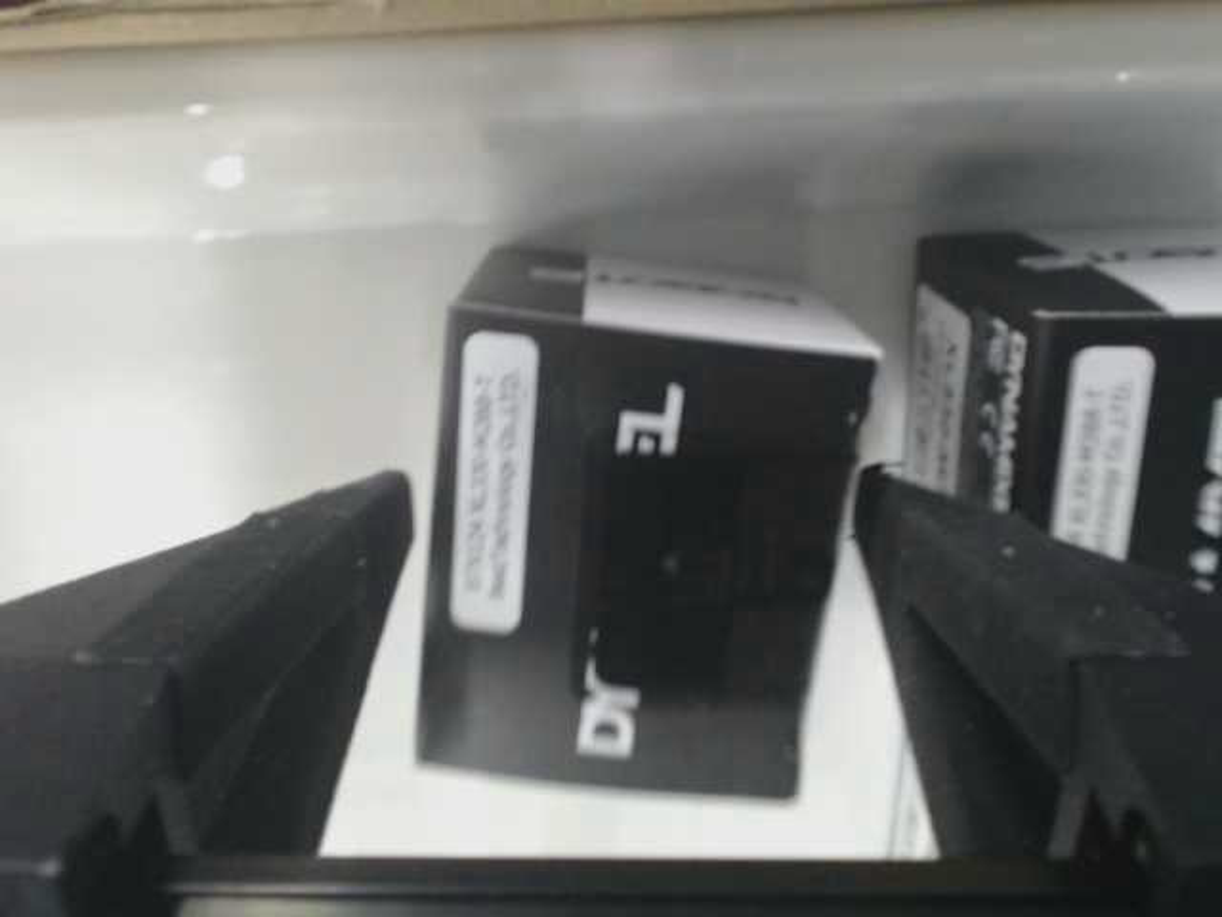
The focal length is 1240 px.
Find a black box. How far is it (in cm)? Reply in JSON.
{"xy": [642, 526], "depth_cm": 13.9}
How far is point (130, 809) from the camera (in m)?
0.084
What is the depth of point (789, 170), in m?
0.173
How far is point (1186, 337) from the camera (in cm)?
13.2
